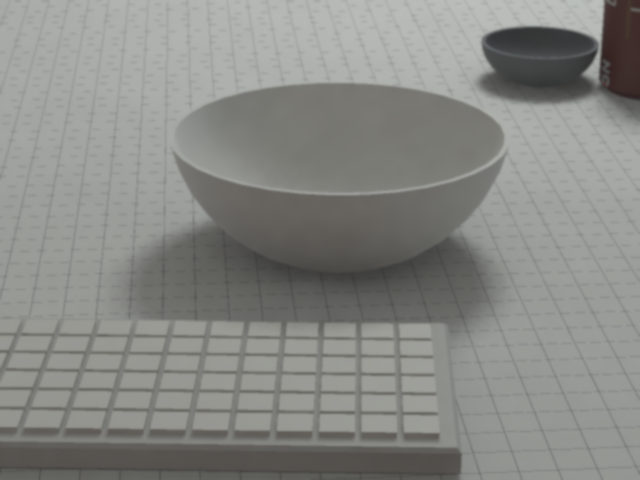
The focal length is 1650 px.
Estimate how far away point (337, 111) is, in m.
1.04
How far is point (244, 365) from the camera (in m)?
0.80
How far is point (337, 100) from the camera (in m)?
1.04
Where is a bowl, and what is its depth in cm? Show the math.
Pixel: (539, 47)
Edges: (485, 56), (595, 56)
Span in pixels = 595 - 485 = 110 px
Real span ~ 8.2 cm
Depth = focal length * real span / span in pixels = 1650 * 8.2 / 110 = 123.0 cm
